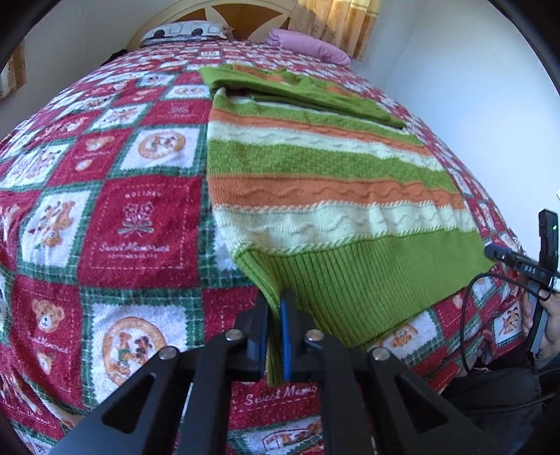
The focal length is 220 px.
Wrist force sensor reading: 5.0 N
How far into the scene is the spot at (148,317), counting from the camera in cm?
10.5 centimeters
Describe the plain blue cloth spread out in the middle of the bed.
The cloth in the middle of the bed isn't plain blue; it has green, orange and cream stripes.
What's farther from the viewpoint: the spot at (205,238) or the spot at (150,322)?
the spot at (205,238)
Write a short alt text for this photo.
A striped green, orange and cream knit-look item lies on a patchwork quilt, with black robot grippers in view.
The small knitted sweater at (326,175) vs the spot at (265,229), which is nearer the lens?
the spot at (265,229)
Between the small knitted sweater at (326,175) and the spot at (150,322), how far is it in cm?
18.5 centimeters
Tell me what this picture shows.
It shows a bed with a floral patchwork quilt and a striped textile laid on top, with a black gripper at the bottom edge and another at the right.
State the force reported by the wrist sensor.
5.0 N
